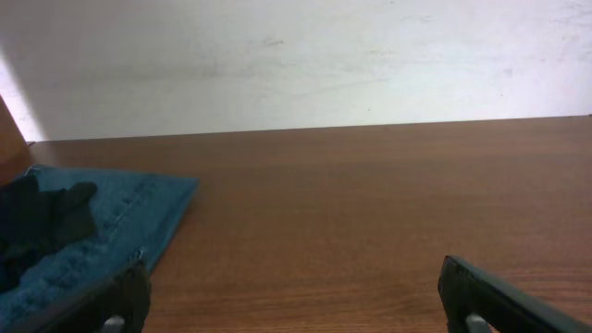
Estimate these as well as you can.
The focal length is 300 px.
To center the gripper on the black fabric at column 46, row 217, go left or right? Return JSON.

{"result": "left"}

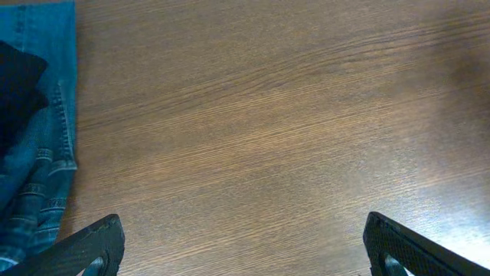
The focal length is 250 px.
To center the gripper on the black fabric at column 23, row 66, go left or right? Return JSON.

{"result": "left"}

